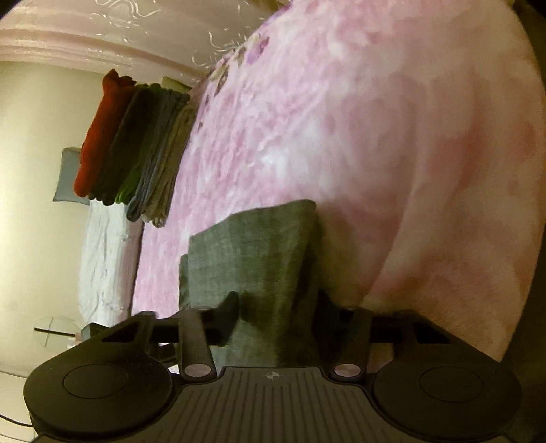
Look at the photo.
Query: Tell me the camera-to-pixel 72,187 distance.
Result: Depth: 1559 millimeters.
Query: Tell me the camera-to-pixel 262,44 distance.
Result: Depth: 280 millimeters.
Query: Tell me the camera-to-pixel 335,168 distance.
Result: Depth: 150 millimeters.
